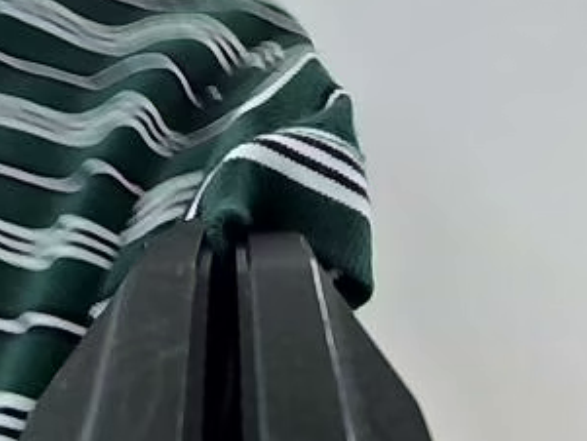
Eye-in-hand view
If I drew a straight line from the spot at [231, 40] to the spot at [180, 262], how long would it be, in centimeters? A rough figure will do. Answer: 11 centimeters
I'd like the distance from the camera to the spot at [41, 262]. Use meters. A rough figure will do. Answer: 0.13 meters
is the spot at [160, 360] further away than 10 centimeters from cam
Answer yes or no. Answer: No
